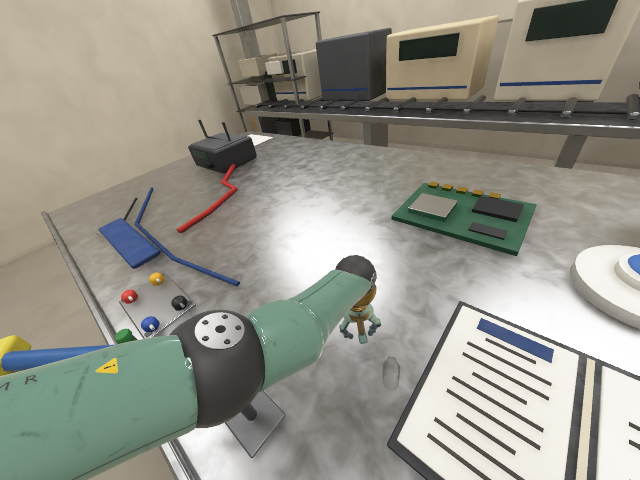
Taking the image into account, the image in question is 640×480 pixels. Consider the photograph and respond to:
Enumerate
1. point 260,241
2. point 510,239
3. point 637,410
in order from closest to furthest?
point 637,410, point 510,239, point 260,241

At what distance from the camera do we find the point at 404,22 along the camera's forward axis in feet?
9.64

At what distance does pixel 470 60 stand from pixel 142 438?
247.8cm

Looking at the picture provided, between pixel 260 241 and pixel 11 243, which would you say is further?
pixel 11 243

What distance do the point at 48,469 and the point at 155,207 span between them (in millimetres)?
1316

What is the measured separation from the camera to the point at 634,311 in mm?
486

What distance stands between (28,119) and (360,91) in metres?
3.21

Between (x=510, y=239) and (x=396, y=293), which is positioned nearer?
(x=396, y=293)

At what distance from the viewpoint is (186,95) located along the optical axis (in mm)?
3410

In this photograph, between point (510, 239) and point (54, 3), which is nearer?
point (510, 239)

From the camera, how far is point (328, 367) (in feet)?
1.71

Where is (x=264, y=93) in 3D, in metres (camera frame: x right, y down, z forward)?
(-0.700, -1.847, 3.223)

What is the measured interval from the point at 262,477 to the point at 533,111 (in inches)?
84.79

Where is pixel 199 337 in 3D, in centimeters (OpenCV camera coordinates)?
(-8.8, 7.1, 18.7)

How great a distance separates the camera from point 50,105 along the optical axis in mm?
2546

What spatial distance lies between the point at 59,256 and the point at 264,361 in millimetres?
3553

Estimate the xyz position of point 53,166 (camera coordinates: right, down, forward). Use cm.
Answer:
(-280.7, -77.4, 269.3)

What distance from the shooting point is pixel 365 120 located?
85.60 inches

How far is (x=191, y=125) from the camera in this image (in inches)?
140.61

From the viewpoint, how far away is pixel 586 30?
1.41 m

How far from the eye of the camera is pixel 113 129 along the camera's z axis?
9.716 ft

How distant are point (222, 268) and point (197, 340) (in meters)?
0.66

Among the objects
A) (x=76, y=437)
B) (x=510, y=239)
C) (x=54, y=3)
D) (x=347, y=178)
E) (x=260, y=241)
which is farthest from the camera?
(x=54, y=3)
